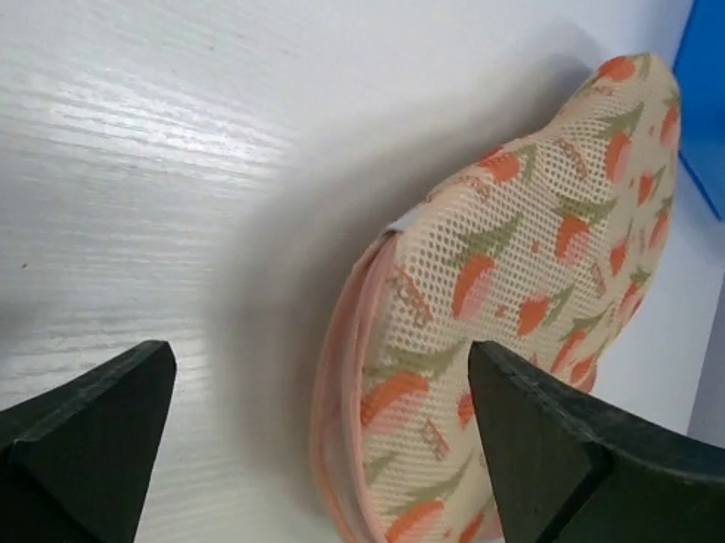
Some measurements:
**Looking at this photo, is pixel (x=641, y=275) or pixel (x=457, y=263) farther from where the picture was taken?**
Pixel (x=641, y=275)

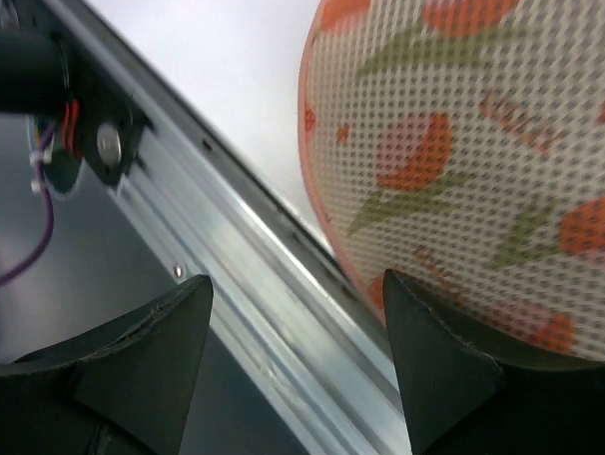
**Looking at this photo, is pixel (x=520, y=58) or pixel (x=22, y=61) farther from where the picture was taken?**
Pixel (x=22, y=61)

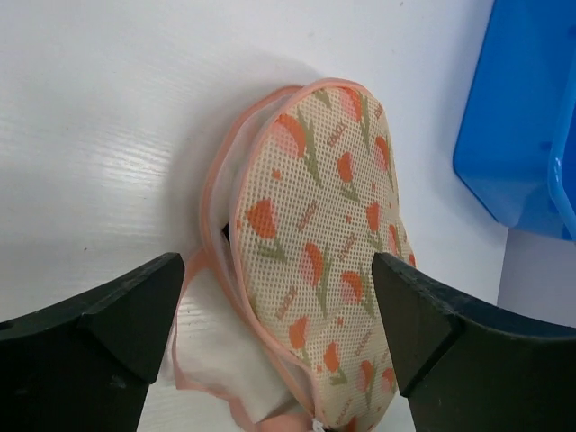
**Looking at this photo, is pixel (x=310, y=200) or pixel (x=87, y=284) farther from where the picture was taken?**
Pixel (x=310, y=200)

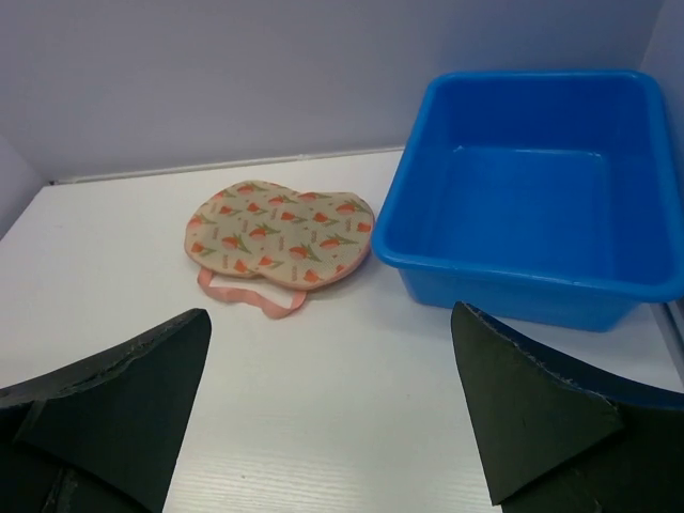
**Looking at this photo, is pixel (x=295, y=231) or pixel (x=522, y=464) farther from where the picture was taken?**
Pixel (x=295, y=231)

